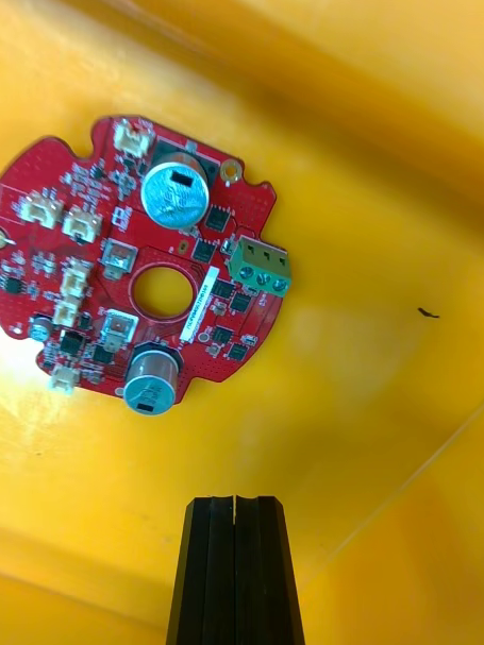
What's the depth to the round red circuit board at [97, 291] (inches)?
about 5.0 in
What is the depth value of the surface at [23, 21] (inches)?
about 4.0 in
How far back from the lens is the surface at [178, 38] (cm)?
about 10.2 cm
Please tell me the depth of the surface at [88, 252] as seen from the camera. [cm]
about 12.0 cm
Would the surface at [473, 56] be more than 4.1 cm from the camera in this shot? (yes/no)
yes
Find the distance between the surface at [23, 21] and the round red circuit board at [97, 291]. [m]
about 0.072 m
